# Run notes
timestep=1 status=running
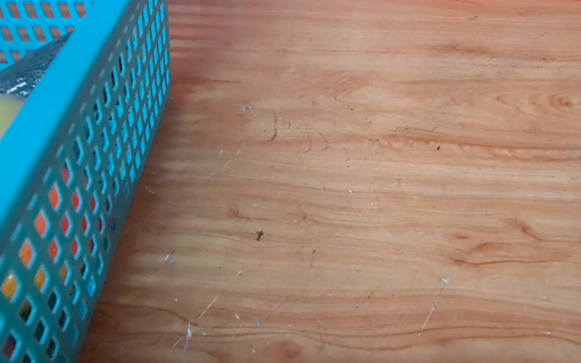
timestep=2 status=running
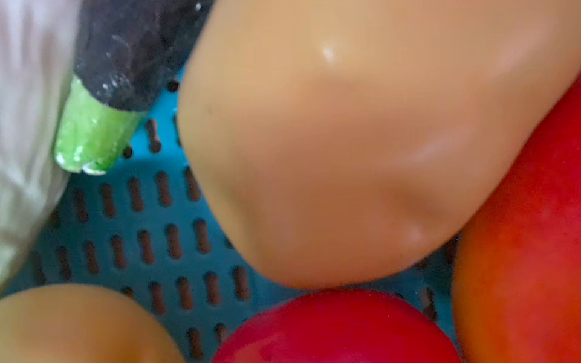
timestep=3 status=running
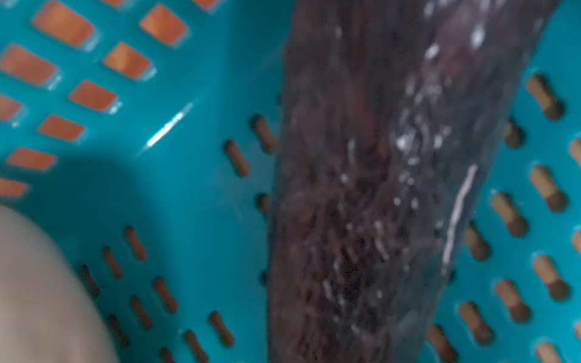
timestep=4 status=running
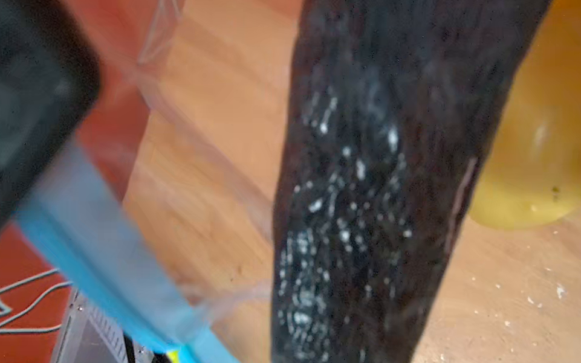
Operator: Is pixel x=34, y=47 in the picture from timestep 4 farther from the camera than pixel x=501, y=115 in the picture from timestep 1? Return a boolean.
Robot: false
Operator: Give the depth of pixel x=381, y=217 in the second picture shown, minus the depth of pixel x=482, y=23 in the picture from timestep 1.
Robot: -28.6 centimeters
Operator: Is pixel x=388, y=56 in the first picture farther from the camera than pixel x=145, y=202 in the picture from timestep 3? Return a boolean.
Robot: true
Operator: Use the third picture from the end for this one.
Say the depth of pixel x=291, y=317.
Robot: roughly 7.8 centimeters
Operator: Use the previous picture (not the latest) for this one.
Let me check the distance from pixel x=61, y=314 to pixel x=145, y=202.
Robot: roughly 3.3 centimeters
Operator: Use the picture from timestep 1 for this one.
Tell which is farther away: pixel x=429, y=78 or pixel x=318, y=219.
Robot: pixel x=429, y=78
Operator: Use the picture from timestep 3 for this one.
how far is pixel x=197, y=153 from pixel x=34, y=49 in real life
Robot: roughly 3.8 centimeters
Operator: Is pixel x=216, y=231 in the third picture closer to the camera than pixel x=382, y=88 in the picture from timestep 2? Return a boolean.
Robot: false
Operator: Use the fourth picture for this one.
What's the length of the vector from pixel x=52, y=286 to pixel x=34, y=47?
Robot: roughly 65.3 centimeters
